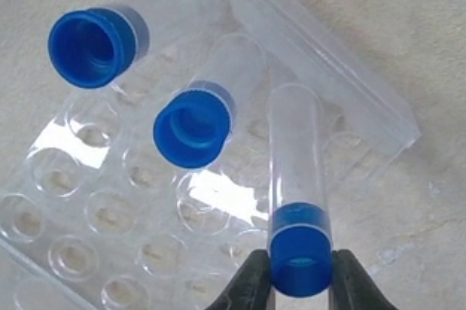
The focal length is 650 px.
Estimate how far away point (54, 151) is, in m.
0.210
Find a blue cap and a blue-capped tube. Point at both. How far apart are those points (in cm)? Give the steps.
Blue cap: at (192, 121), depth ≈ 11.9 cm
Blue-capped tube: at (104, 36), depth ≈ 11.0 cm
Offset across the image ≈ 1.9 cm
Depth offset = 11.9 − 11.0 = 0.9 cm
Total distance = √(offset across the image² + depth offset²) = √(1.9² + 0.9²) = 2.1 cm
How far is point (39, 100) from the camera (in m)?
0.204
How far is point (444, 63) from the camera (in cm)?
19.5
